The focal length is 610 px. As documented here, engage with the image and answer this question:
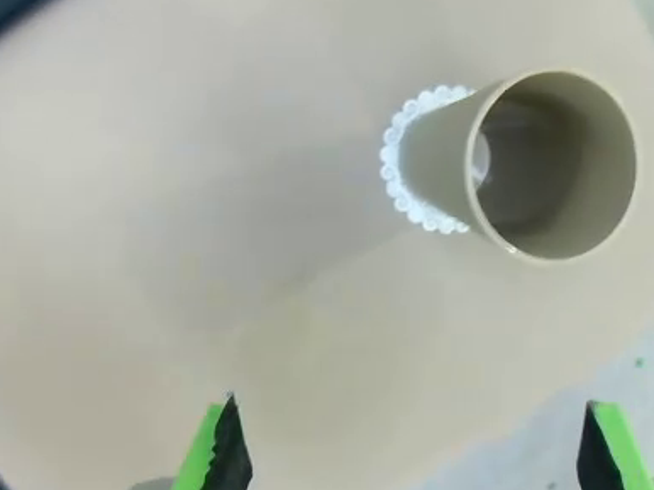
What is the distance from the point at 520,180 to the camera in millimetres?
366

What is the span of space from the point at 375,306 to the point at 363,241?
0.045 metres

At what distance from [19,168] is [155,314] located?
132 mm

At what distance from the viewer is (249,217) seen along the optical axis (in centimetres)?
39.2

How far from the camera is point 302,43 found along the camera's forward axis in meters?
0.377

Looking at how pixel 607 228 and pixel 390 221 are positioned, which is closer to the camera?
pixel 607 228

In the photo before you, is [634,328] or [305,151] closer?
[305,151]

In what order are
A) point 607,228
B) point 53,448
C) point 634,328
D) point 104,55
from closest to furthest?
point 607,228
point 104,55
point 53,448
point 634,328

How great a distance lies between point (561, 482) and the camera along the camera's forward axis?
147.5 cm

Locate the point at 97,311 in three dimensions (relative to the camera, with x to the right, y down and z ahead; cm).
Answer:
(-15.4, 4.3, 38.9)

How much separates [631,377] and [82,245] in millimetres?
1495

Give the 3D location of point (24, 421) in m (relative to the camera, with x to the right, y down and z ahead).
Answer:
(-0.220, 0.124, 0.393)

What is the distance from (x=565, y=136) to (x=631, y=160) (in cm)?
5.9

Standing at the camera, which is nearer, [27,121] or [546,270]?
[27,121]

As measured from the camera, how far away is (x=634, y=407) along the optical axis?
148.5cm

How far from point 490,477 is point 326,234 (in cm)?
125.9

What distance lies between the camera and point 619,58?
40.7 centimetres

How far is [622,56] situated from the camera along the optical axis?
0.408m

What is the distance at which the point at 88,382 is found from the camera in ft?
1.298

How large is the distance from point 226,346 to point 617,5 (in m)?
0.377

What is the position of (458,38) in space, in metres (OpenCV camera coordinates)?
(0.086, -0.140, 0.390)

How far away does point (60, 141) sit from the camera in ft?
1.206

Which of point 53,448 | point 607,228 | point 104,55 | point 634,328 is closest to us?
point 607,228
